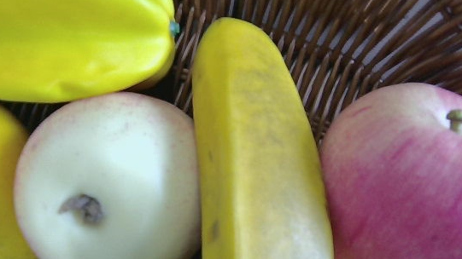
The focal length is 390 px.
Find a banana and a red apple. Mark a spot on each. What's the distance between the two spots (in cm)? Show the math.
Banana: at (260, 209), depth ≈ 11.5 cm
Red apple: at (409, 199), depth ≈ 11.5 cm
Gap in the image plane ≈ 4.4 cm
Depth gap = 11.5 - 11.5 = 0.0 cm
Straight-line distance = sqrt(gap in the image plane^2 + depth gap^2) = sqrt(4.4^2 + 0.0^2) = 4.4 cm
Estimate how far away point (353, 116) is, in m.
0.134
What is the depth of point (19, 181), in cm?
14.4
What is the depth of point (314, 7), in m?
0.173
